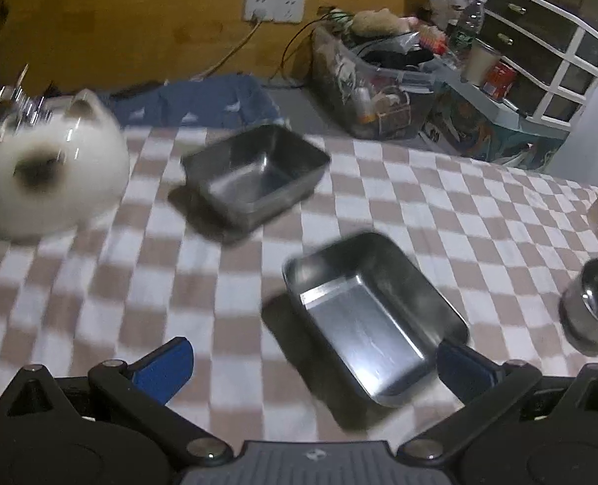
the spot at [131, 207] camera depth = 35.3 cm
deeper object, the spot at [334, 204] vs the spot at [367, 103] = the spot at [367, 103]
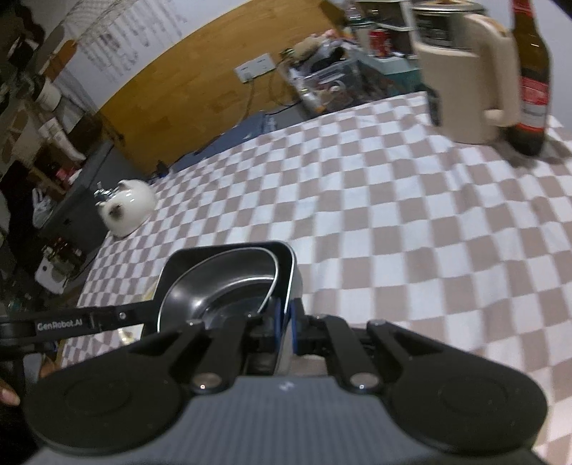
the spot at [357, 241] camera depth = 27.7 cm
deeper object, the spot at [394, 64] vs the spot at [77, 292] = the spot at [77, 292]
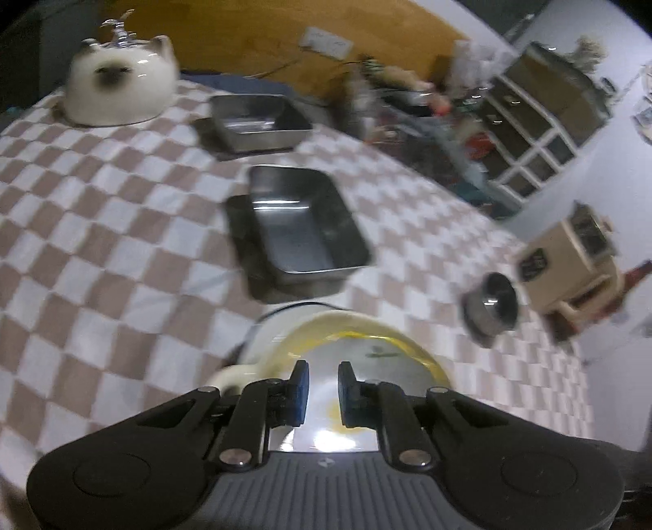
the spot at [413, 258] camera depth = 39.0 cm
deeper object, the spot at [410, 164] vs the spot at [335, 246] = the spot at [410, 164]
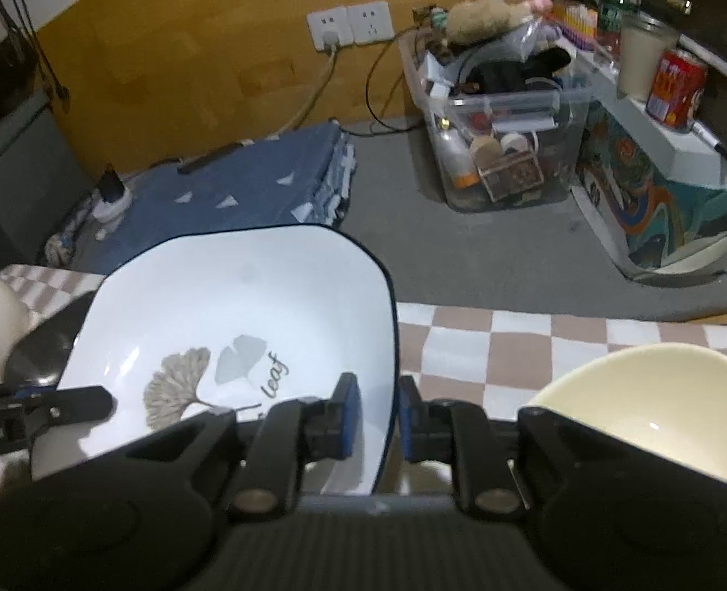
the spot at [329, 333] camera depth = 18.6 cm
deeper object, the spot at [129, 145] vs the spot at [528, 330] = the spot at [129, 145]
